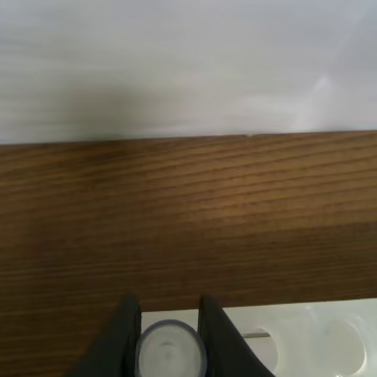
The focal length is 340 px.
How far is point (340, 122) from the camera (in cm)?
27.0
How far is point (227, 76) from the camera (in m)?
0.221
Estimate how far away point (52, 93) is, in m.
0.225
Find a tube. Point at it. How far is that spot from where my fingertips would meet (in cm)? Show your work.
Where the fingertips would meet: pixel (170, 314), depth ≈ 9.7 cm
Tube: pixel (171, 351), depth ≈ 7.6 cm
Ahead = object depth − fingertip depth = 7.6 − 9.7 = -2.1 cm
Right of the fingertips ≈ 0.0 cm
Down from the fingertips ≈ 0.1 cm
Straight-line distance = √(ahead² + right² + down²) = √((-2.1)² + 0.0² + 0.1²) = 2.1 cm
